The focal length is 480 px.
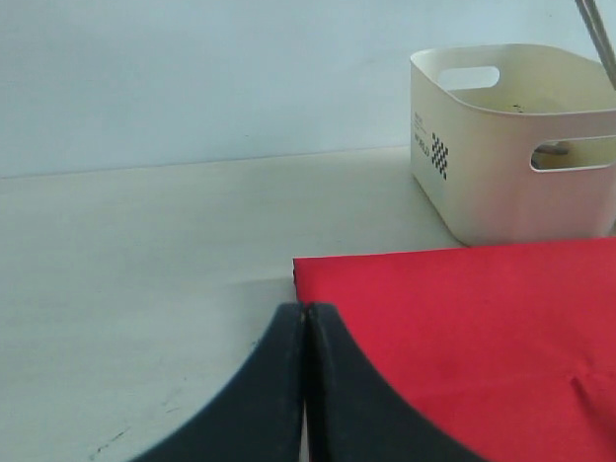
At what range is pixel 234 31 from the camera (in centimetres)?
57.8

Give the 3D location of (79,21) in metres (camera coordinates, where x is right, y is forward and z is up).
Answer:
(-0.260, 0.547, 0.239)

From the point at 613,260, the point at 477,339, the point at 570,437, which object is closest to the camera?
the point at 570,437

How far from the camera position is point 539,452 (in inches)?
11.44

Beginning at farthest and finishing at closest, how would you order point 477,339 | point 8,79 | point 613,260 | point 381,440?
point 8,79 > point 613,260 > point 477,339 > point 381,440

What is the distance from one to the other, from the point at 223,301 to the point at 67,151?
35.6 cm

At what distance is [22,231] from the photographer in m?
0.532

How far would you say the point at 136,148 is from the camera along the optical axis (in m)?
0.642

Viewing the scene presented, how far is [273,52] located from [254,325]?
361 mm

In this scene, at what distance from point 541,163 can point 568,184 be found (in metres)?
0.088

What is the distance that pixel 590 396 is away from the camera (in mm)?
321

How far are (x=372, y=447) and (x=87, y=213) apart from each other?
0.563 metres

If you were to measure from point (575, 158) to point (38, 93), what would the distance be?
2.018 feet

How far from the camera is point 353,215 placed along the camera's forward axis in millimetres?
535

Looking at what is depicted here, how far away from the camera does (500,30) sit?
0.629 metres

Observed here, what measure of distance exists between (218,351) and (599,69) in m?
0.473

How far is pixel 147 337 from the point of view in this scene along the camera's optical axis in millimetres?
390

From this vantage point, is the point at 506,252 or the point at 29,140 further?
the point at 29,140

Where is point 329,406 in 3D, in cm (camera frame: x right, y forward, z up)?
(0.3, 7.5, -2.6)

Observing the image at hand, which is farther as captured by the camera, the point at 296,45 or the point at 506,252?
the point at 296,45

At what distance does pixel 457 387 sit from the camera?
1.077 feet

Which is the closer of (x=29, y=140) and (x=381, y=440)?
(x=381, y=440)

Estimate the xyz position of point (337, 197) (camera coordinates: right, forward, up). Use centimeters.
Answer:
(3.4, 57.1, 3.9)
